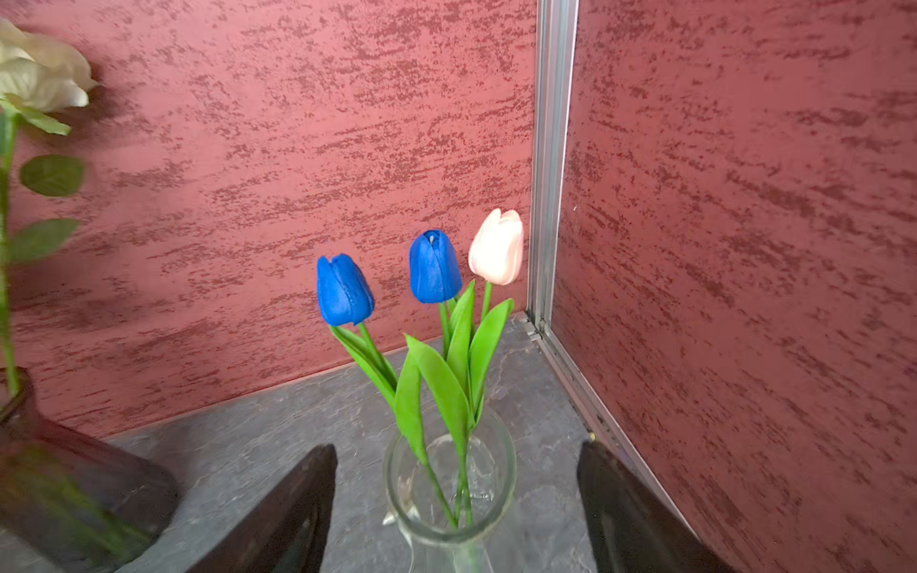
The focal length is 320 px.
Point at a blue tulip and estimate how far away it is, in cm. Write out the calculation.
Position in the image: (345, 297)
Edges: (317, 293), (368, 286)
Apparent span = √((368 − 317)² + (293 − 286)²) = 51 px
True span ≈ 3.0 cm
Depth = focal length × true span ÷ apparent span = 320 × 3.0 ÷ 51 = 18.8 cm
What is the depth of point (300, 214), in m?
0.406
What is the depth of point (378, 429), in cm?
44.1
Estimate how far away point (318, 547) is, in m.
0.087
